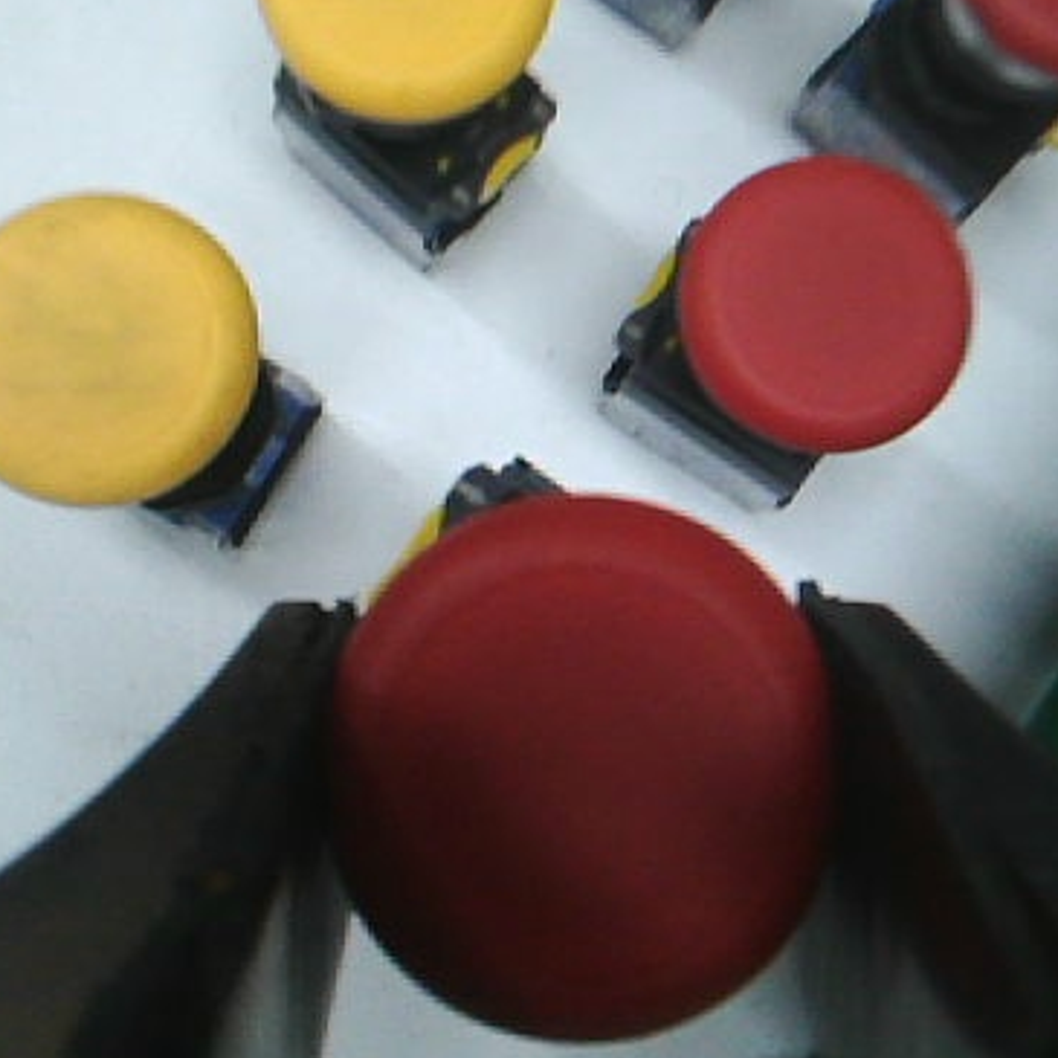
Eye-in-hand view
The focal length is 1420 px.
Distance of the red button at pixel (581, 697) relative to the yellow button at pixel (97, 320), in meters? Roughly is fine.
0.09

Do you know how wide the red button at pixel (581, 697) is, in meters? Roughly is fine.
0.04

